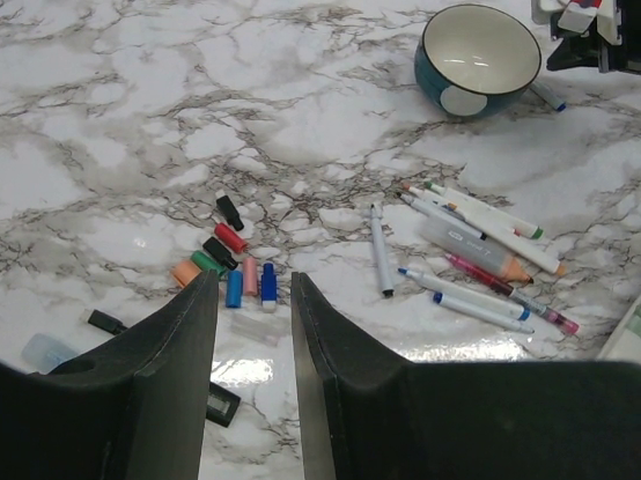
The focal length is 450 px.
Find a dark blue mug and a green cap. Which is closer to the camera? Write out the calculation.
Dark blue mug: pixel (477, 57), depth ≈ 48.0 cm
Green cap: pixel (199, 259), depth ≈ 38.4 cm
Comparison: 38.4 < 48.0
Closer to the camera: green cap
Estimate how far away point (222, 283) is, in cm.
38.6
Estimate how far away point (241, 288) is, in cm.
38.0
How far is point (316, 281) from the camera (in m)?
0.390
